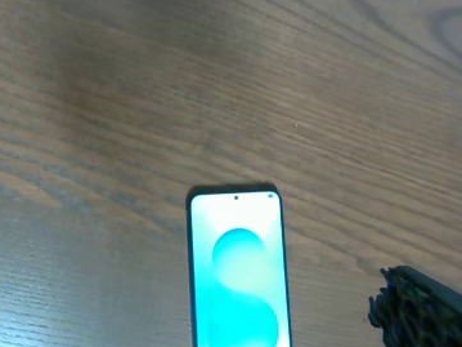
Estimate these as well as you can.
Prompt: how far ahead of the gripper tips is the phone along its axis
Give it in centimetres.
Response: 15.0 centimeters

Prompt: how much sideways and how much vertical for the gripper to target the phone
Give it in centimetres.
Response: right 4.7 centimeters, then down 17.1 centimeters

